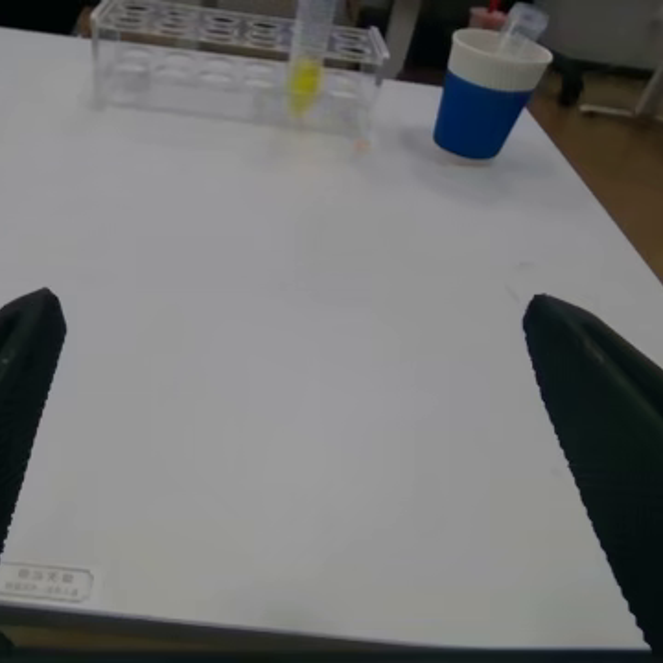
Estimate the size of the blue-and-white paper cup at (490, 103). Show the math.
Actual span ~ 8.7 cm
Opposite edges: (480, 158), (501, 52)
Span in the image = sqrt((501 - 480)**2 + (158 - 52)**2) = 108 px
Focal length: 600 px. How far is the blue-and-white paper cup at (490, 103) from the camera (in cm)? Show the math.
Depth = focal length * actual span / span in the image = 600 * 8.7 / 108 = 48.3 cm
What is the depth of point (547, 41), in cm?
313.3
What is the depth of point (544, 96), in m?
2.841
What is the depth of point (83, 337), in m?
0.313
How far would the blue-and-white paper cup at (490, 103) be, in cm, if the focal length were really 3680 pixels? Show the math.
Depth = focal length * actual span / span in the image = 3680 * 8.7 / 108 = 296.4 cm
